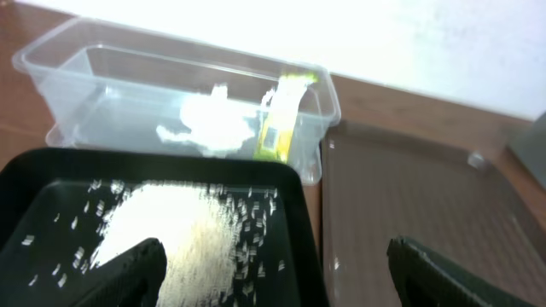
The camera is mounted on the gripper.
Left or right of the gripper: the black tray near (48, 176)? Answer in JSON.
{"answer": "left"}
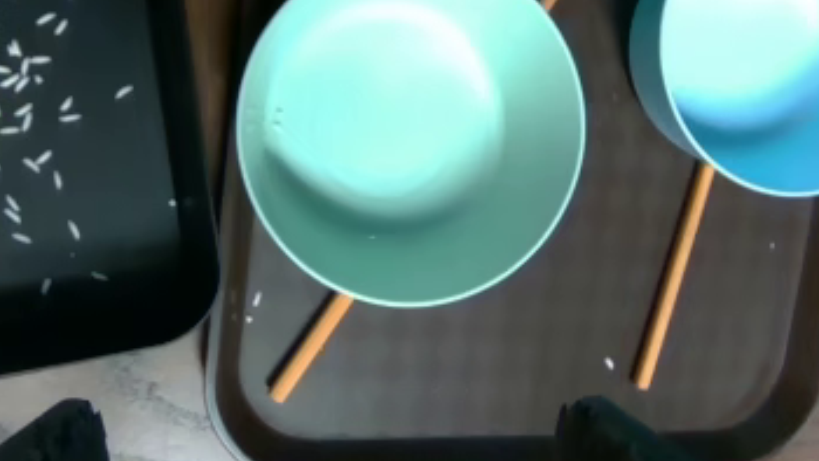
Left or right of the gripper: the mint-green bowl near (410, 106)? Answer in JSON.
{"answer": "right"}
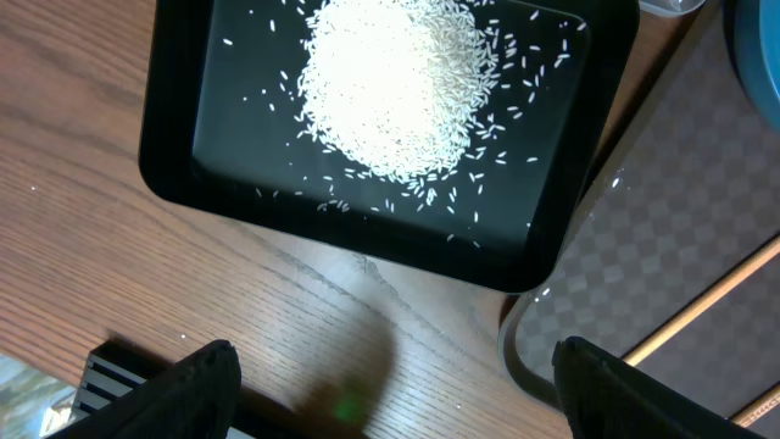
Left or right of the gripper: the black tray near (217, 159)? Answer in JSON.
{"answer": "left"}
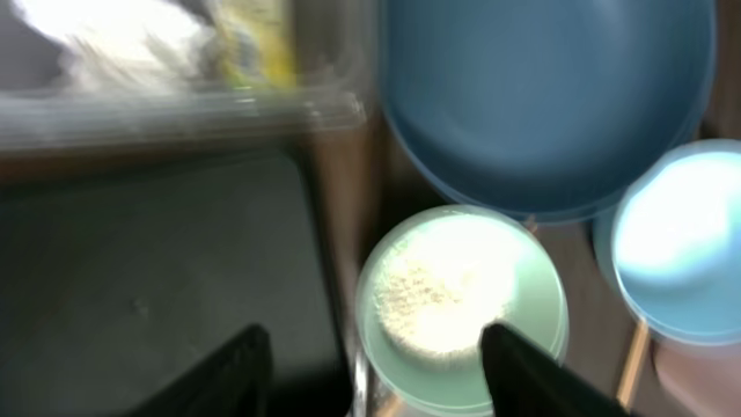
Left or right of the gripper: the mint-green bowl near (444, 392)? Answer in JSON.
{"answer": "right"}
